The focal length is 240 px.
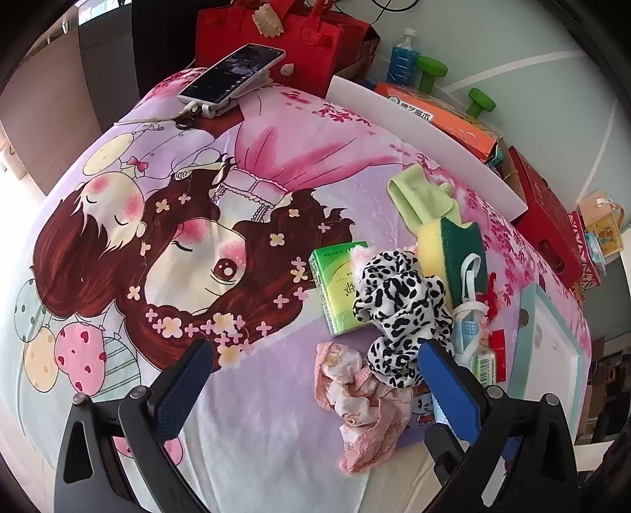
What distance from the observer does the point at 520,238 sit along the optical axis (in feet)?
1.014

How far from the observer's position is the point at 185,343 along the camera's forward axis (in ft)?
0.476

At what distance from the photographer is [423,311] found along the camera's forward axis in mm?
113

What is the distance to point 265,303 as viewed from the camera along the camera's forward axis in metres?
0.170

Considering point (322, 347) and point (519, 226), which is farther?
point (519, 226)

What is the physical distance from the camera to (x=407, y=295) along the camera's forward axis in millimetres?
119

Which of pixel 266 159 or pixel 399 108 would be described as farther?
pixel 399 108

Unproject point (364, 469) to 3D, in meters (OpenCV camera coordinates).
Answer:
(0.036, 0.141, 0.128)

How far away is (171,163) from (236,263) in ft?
0.404

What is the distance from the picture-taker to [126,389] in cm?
12.0

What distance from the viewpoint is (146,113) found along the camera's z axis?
0.193 m

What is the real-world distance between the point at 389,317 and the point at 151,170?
0.755 ft

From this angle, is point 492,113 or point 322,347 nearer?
point 322,347

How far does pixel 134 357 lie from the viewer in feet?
0.431

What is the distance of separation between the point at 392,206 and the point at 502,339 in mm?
179

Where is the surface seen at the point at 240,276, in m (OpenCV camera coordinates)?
(-0.055, 0.003, 0.174)

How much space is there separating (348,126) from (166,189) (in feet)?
0.764
